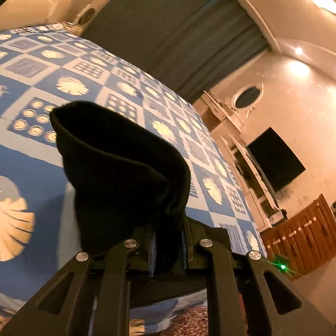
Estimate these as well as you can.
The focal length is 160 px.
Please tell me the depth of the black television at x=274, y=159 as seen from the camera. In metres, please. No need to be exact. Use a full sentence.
The z-distance from the camera to the black television at x=274, y=159 is 1.7 m.
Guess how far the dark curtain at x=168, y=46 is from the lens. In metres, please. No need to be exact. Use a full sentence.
The estimated depth of the dark curtain at x=168, y=46 from the camera is 2.2 m.
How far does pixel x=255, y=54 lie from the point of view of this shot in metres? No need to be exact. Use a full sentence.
Pixel x=255, y=54 sits 2.5 m from the camera.
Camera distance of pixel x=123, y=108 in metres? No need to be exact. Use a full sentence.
Looking through the camera, pixel x=123, y=108 is about 0.6 m away.
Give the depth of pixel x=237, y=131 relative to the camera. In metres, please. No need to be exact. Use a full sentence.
The range from the camera to pixel x=237, y=131 is 2.5 m.
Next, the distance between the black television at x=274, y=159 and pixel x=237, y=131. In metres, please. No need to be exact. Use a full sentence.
The distance from the black television at x=274, y=159 to pixel x=237, y=131 is 0.9 m.
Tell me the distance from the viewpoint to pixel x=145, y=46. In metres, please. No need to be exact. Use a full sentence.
The distance between the lens and pixel x=145, y=46 is 2.2 m.
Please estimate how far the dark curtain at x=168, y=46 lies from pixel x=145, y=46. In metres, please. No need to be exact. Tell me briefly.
Straight-line distance, the dark curtain at x=168, y=46 to pixel x=145, y=46: 0.4 m.
